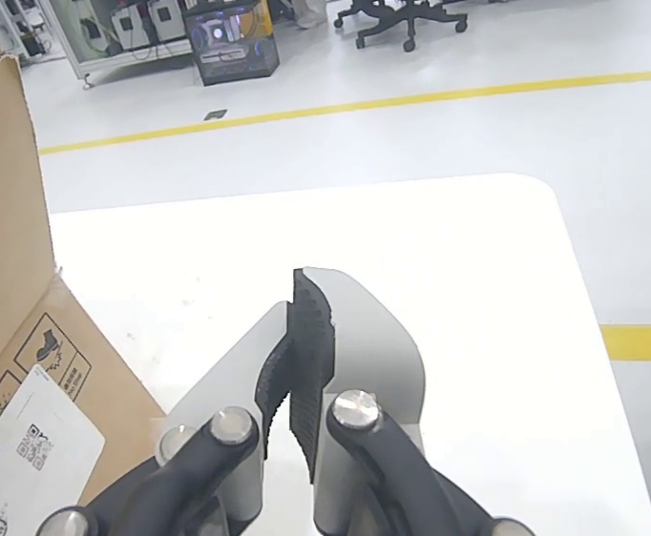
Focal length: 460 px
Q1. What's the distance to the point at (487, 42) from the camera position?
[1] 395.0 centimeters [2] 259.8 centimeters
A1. [2] 259.8 centimeters

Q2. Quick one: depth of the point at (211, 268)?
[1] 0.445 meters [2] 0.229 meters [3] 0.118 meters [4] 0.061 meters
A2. [1] 0.445 meters

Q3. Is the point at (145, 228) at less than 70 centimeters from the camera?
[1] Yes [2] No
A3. [1] Yes

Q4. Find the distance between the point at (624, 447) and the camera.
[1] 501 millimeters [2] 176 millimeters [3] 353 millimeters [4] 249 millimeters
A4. [4] 249 millimeters

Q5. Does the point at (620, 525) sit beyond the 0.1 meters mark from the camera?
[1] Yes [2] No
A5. [1] Yes

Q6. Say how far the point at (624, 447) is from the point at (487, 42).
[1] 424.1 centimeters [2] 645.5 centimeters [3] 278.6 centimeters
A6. [3] 278.6 centimeters

